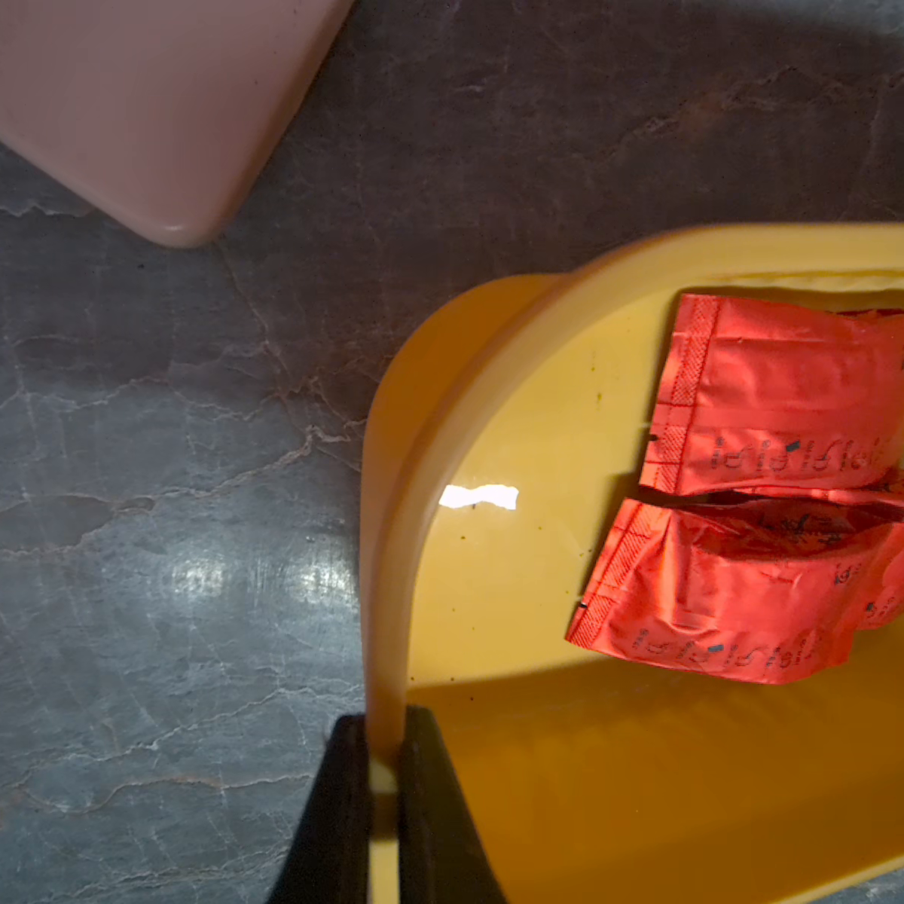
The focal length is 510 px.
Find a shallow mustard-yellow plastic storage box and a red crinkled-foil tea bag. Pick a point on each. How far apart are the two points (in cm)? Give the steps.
Shallow mustard-yellow plastic storage box: at (648, 783), depth ≈ 15.8 cm
Red crinkled-foil tea bag: at (789, 390), depth ≈ 13.8 cm
Offset in the image plane ≈ 11.6 cm
Depth offset = 15.8 − 13.8 = 2.0 cm
Straight-line distance = √(offset in the image plane² + depth offset²) = √(11.6² + 2.0²) = 11.8 cm
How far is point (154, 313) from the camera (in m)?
0.146
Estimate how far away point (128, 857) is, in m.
0.190
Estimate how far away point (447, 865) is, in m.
0.060
